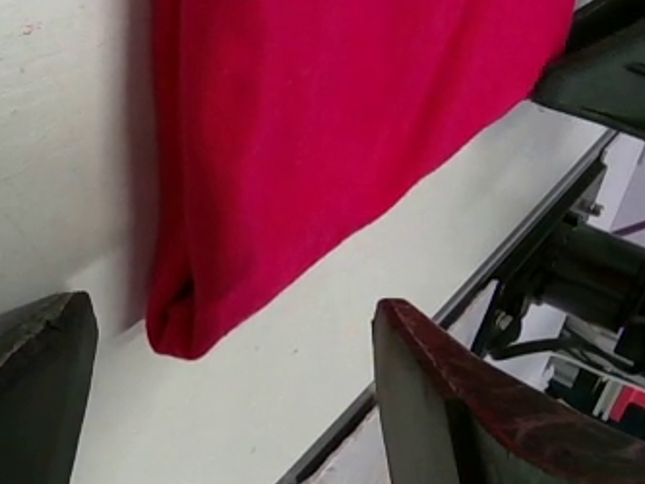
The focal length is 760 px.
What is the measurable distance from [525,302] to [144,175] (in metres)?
0.40

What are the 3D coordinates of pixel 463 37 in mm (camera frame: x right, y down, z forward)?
(41, -60, 228)

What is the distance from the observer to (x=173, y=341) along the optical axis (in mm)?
166

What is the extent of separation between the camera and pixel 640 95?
11.71 inches

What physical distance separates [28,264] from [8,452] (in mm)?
42

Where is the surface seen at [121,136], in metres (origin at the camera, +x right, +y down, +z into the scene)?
(-0.038, -0.020, 0.139)

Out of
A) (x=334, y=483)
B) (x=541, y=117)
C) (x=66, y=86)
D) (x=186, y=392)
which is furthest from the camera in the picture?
(x=541, y=117)

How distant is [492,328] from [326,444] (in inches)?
7.64

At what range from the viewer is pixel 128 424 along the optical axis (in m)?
0.18

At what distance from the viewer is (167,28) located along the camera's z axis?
133 mm

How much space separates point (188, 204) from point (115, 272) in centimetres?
2.2

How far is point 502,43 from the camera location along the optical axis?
0.820 ft

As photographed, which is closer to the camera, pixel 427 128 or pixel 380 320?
pixel 380 320

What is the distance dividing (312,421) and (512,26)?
16.2cm

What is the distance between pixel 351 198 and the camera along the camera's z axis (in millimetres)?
207

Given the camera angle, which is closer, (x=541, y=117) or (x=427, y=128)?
(x=427, y=128)

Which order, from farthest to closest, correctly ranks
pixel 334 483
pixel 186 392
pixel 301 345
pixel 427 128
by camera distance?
pixel 334 483 > pixel 301 345 > pixel 427 128 > pixel 186 392

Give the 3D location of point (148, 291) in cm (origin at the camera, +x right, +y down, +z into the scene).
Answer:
(-3.9, 1.1, 16.7)

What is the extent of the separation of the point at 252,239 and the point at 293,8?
48 millimetres

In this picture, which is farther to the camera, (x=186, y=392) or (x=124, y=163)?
(x=186, y=392)

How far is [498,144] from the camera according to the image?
1.158ft

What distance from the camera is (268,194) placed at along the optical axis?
162 millimetres

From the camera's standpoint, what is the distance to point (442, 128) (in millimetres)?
239
